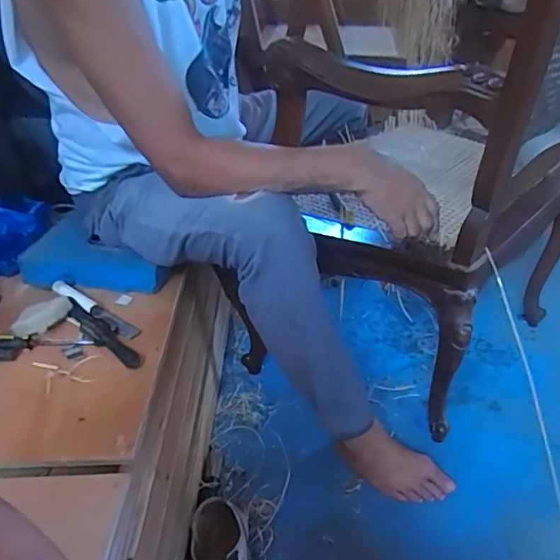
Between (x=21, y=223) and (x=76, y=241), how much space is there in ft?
0.252

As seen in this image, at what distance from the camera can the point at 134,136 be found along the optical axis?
730mm

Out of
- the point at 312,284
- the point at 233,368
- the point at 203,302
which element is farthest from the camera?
the point at 233,368

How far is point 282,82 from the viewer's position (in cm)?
76.7

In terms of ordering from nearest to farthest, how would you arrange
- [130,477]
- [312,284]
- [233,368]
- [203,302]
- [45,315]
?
[130,477], [312,284], [45,315], [203,302], [233,368]

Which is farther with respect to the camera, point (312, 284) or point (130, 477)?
point (312, 284)

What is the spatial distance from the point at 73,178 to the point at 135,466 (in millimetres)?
504

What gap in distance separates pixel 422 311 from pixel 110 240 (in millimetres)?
740

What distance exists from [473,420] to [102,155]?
2.596 ft

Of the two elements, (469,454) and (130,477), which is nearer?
(130,477)

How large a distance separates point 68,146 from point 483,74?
0.616 m

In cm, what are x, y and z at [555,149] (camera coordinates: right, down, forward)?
(42.0, -19.3, 77.9)

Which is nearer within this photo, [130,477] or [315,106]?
[130,477]

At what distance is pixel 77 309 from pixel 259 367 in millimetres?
422

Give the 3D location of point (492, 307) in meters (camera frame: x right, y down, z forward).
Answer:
(0.520, 0.070, 1.212)

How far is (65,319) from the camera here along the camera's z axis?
83.3 centimetres

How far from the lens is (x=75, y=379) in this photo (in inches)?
29.19

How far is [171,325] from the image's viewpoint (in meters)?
0.832

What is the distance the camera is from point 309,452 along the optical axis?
0.929m

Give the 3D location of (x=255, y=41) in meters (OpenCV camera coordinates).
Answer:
(-0.044, -0.610, 1.555)

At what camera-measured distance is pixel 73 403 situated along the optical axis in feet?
2.318

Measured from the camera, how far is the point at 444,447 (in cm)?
93.9

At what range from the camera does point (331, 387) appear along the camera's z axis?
0.807 m
